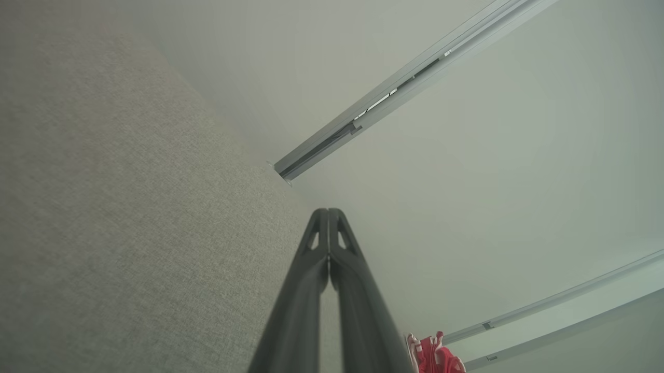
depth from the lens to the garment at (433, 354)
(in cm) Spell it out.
Forty-six centimetres.
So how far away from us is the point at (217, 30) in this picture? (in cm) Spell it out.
Fifty-five centimetres.
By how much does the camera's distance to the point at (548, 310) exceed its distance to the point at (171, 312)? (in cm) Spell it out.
Seventy-nine centimetres.
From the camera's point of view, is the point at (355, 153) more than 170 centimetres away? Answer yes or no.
No.
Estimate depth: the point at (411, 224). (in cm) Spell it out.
Eighty-three centimetres.
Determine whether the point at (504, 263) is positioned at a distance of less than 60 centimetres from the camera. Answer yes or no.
No.
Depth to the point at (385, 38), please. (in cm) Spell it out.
Fifty-six centimetres.
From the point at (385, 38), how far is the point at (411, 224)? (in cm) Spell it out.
Fifty-four centimetres.
